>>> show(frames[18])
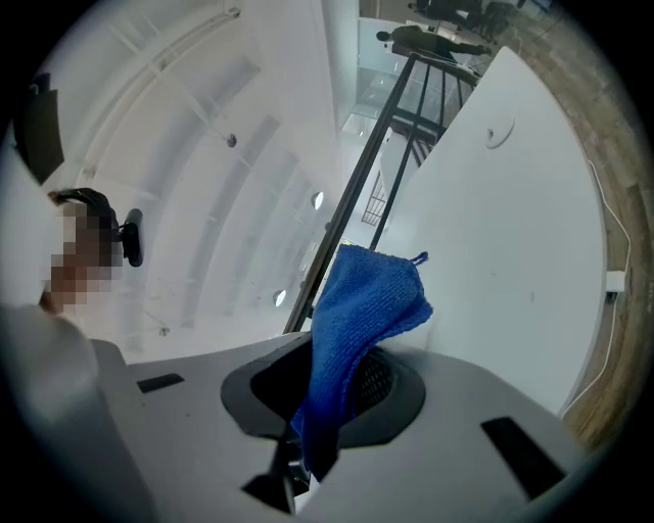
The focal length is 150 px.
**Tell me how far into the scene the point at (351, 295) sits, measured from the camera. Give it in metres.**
0.09 m

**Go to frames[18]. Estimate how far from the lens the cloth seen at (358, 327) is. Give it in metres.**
0.08 m

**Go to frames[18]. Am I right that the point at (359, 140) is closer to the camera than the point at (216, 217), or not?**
No

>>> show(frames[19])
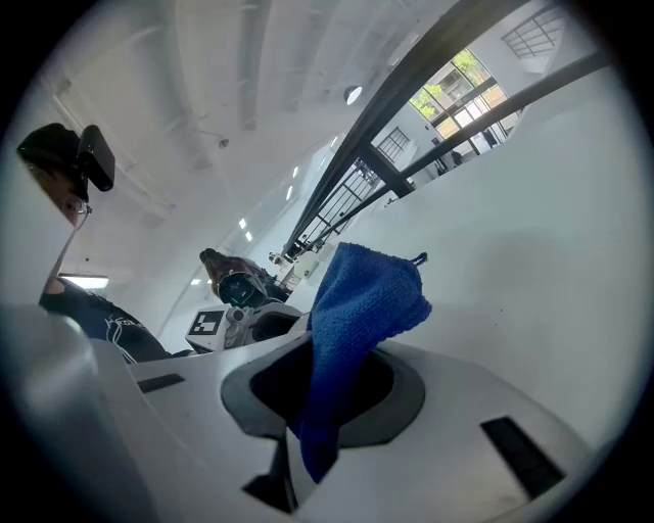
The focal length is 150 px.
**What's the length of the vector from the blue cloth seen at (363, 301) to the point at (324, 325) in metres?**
0.03 m

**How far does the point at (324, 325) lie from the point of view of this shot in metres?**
0.08 m

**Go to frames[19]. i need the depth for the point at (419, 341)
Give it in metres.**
0.14 m

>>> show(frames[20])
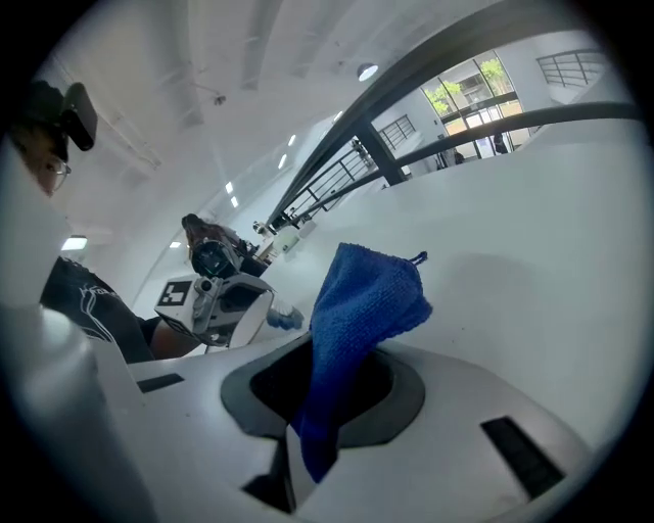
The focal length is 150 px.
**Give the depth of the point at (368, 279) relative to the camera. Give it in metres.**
0.09 m

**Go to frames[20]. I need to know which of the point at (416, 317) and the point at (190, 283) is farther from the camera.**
The point at (190, 283)

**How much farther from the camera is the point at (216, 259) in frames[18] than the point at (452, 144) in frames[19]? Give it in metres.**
3.06 m

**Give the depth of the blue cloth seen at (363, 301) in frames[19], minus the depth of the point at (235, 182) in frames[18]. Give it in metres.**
-2.97 m

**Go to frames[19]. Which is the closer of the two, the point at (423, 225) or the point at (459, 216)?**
The point at (459, 216)

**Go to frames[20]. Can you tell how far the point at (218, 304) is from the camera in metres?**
0.20 m

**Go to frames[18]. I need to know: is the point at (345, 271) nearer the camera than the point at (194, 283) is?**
Yes

